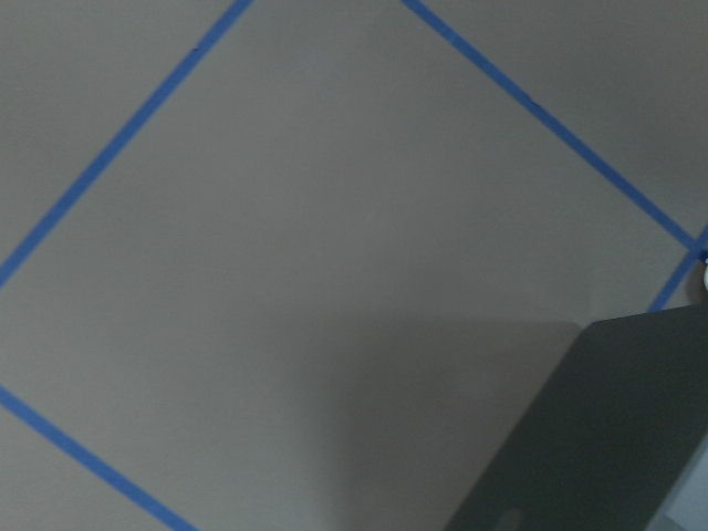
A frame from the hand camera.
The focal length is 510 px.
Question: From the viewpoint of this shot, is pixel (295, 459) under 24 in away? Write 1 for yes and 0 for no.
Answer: 1

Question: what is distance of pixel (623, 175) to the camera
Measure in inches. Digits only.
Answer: 16.6

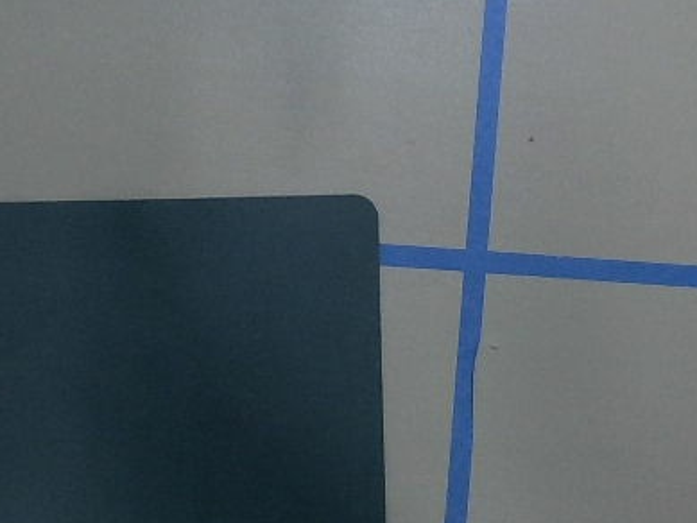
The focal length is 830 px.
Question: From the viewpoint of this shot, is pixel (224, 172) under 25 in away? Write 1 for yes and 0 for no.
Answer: 1

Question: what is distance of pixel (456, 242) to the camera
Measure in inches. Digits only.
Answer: 14.9

